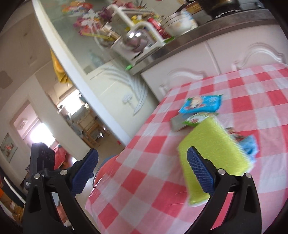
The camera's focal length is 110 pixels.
Relative to the camera, is the blue packet at pixel (201, 103) nearer than pixel (172, 108)?
A. No
B. Yes
-> B
Which is the far one, pixel (236, 102) or pixel (73, 127)?
A. pixel (73, 127)
B. pixel (236, 102)
-> A
From where the camera is, is pixel (98, 42) the more distant one compared to pixel (144, 45)?
A. Yes
B. No
-> A
How far from the camera would you say pixel (85, 195) is?
A. 2406 millimeters
B. 5178 millimeters
C. 1118 millimeters
-> C
How far back from the lens is pixel (115, 107)?
A. 598 millimeters
B. 2549 millimeters
C. 1234 millimeters
-> A
Distance of pixel (98, 42) relative to the blue packet at pixel (201, 103)?
A. 667 millimeters
B. 447 millimeters
-> A
